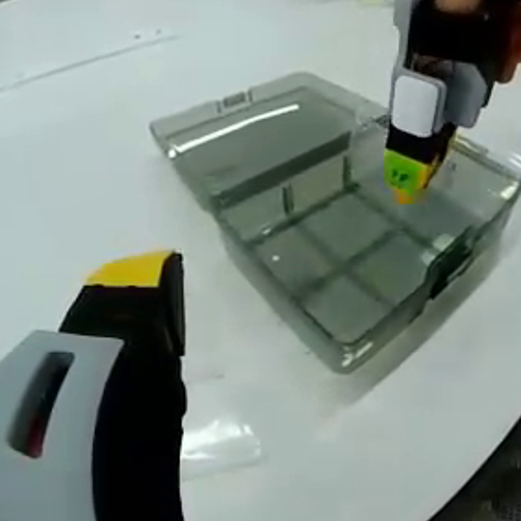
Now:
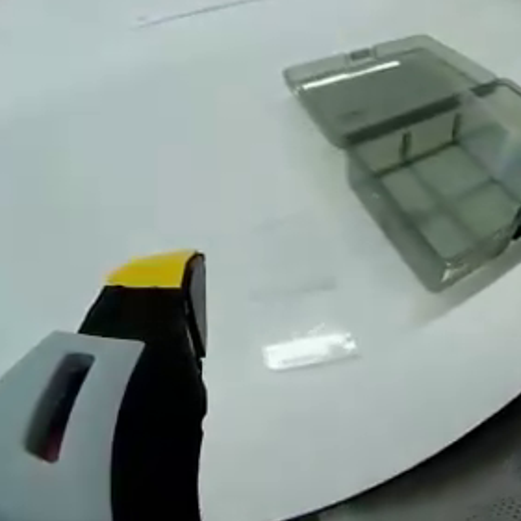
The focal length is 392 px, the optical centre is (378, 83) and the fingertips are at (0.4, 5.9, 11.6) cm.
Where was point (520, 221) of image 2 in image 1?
[434, 277]
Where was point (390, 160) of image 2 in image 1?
[270, 221]
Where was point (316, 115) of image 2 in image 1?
[184, 174]
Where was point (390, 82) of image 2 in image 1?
[270, 128]
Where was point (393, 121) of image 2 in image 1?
[273, 173]
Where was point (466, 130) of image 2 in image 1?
[360, 174]
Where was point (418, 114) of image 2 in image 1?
[301, 161]
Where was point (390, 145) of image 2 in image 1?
[269, 203]
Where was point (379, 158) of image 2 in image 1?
[253, 222]
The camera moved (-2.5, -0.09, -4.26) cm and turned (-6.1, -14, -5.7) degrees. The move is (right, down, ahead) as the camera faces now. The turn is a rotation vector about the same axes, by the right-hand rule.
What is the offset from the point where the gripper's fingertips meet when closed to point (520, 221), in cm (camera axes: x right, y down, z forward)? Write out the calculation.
Match in image 1: (434, 277)
Lens distortion: too large to triangulate
Estimated depth ≈ 21.9 cm
Right of the camera ≈ 8.7 cm
Down from the camera ≈ 8.5 cm
From the fingertips = (right, down, depth) − fingertips = (8.7, 8.5, 21.9) − (0.4, 5.9, 11.6) = (8.3, 2.6, 10.3) cm
Between the fingers? no
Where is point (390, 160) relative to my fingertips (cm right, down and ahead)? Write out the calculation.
Match in image 1: (270, 221)
Lens distortion: too large to triangulate
Estimated depth ≈ 30.0 cm
Right of the camera = (x − centre x) × depth / focal length = (390 − 378) × 30.0 / 392 = 0.9 cm
Down from the camera = (y − centre y) × depth / focal length = (160 − 83) × 30.0 / 392 = 5.9 cm
From the fingertips = (right, down, depth) − fingertips = (0.9, 5.9, 30.0) − (0.4, 5.9, 11.6) = (0.5, 0.0, 18.4) cm
Between the fingers? no
